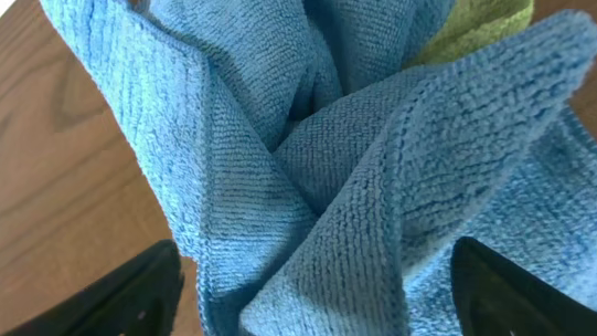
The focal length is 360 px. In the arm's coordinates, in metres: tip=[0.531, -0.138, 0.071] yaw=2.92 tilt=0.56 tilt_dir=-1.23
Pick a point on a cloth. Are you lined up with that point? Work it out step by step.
Cloth: at (329, 158)
Where the gripper would land: (309, 267)
Error right in the image ≈ 0.000 m
Error up in the image ≈ 0.029 m
Image right, in the arm's axes = (cos(yaw), sin(yaw)) = (cos(2.92), sin(2.92)) = (-0.976, 0.220)
Image up, in the arm's axes = (-sin(yaw), cos(yaw)) = (-0.220, -0.976)
Move = error right × image right + error up × image up = 0.000 × (-0.976, 0.220) + 0.029 × (-0.220, -0.976) = (-0.006, -0.028) m
New position = tip + move = (0.531, -0.138) + (-0.006, -0.028) = (0.525, -0.166) m
Length of the move = √((-0.006)² + (-0.028)²) = 0.029 m
Lined up (within 0.02 m)? 0.029 ≥ 0.02, so no
